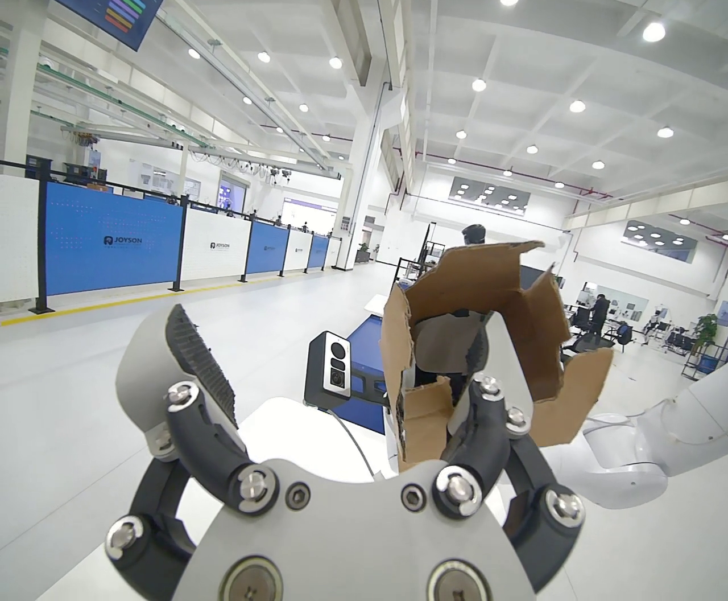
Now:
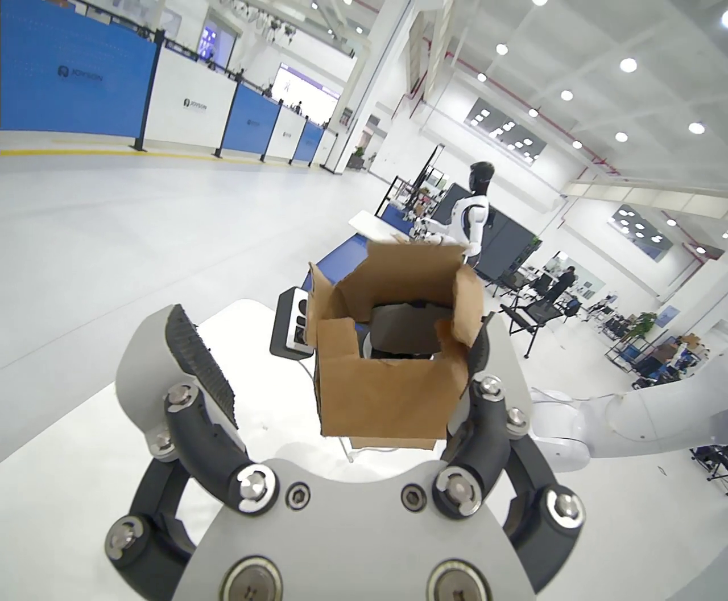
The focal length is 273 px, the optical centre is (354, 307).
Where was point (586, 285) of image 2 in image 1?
[629, 307]
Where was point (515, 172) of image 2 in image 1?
[510, 225]
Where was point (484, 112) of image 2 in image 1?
[464, 186]
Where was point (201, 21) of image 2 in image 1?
[216, 182]
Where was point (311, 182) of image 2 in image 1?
[326, 282]
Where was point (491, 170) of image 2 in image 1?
[482, 229]
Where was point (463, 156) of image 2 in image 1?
[456, 226]
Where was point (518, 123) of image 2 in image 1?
[498, 185]
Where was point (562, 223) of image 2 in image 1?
[577, 255]
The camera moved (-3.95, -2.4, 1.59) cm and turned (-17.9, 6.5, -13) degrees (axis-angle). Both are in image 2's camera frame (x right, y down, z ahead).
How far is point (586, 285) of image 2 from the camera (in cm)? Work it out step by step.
Same point in image 1: (629, 307)
Lens distortion: too large to triangulate
Depth by eye: about 641.4 cm
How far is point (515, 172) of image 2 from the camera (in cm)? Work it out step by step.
Same point in image 1: (510, 225)
Lens distortion: small
Corrected for the turn = (510, 225) rotated by (17.9, -6.5, 13) degrees = (513, 168)
Parallax in y = 168 - 172 = -4 px, too small to triangulate
Depth by eye: about 654.7 cm
